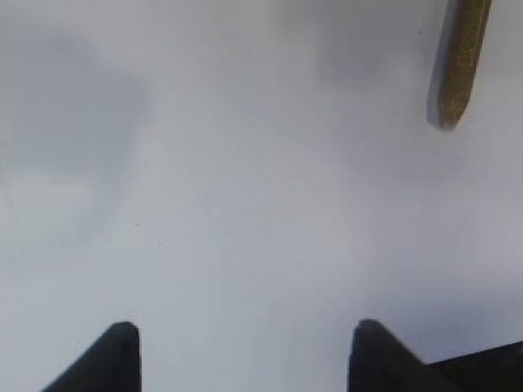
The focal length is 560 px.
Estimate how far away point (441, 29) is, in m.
0.273
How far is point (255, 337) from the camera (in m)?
0.290
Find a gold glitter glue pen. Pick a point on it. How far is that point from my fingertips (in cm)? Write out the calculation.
Where the fingertips would meet: pixel (245, 360), depth ≈ 12.0 cm
Gold glitter glue pen: pixel (466, 42), depth ≈ 26.6 cm
Ahead = object depth − fingertip depth = 26.6 − 12.0 = 14.6 cm
Right of the fingertips ≈ 10.6 cm
Down from the fingertips ≈ -11.1 cm
Distance = √(ahead² + right² + down²) = √(14.6² + 10.6² + (-11.1)²) = 21.2 cm
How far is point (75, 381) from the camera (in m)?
0.092
